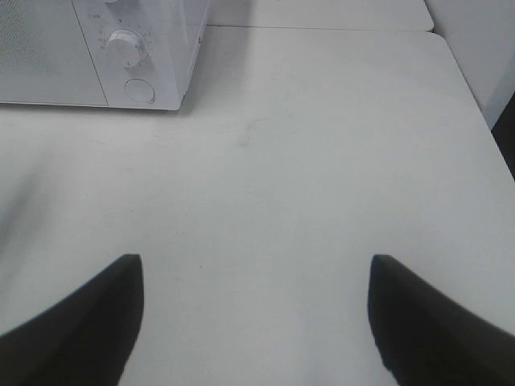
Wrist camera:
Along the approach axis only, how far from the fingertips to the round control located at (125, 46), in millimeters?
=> 359
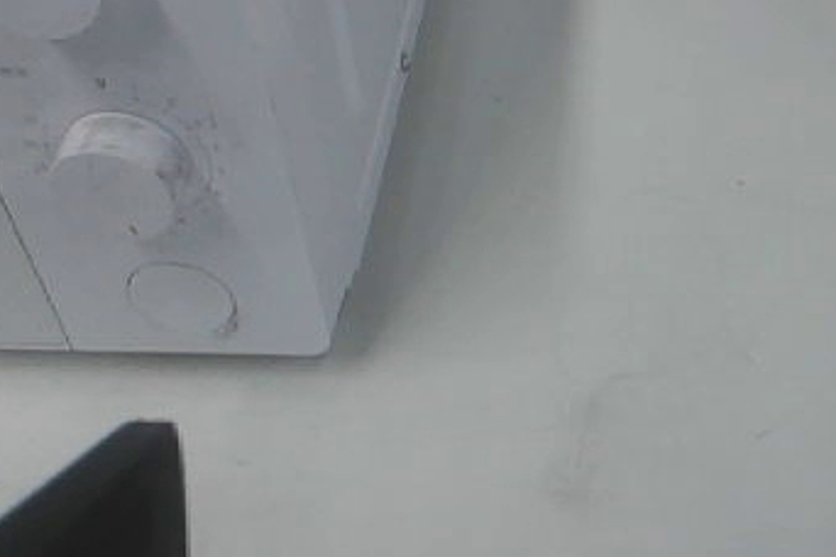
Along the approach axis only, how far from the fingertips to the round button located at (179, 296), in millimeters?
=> 269
